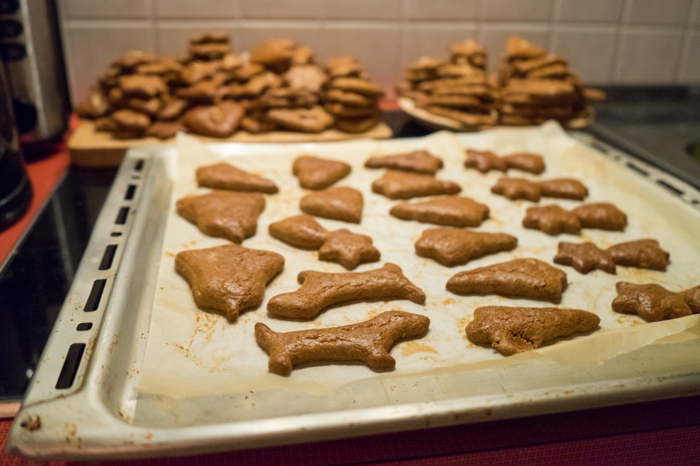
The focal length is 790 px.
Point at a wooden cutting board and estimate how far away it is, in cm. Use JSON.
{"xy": [115, 150], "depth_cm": 85.5}
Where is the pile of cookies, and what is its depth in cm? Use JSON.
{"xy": [232, 91], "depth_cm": 92.7}
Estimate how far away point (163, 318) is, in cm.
57.5
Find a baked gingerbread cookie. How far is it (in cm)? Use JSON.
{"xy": [342, 341], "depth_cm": 55.1}
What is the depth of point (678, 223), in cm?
72.1
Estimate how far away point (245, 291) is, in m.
0.596
